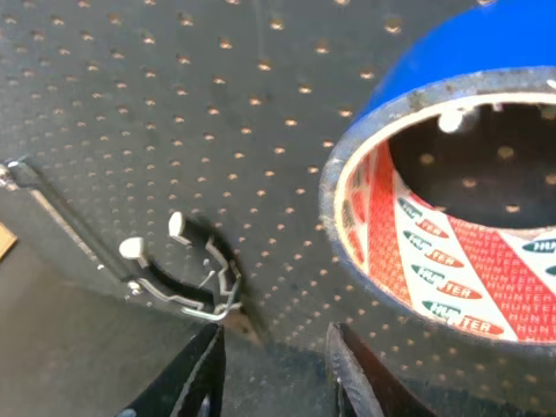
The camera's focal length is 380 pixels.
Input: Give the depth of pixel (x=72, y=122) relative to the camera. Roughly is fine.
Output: 0.26 m
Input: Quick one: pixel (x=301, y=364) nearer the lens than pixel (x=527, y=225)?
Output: no
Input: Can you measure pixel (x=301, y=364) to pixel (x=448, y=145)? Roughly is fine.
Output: 0.26 m
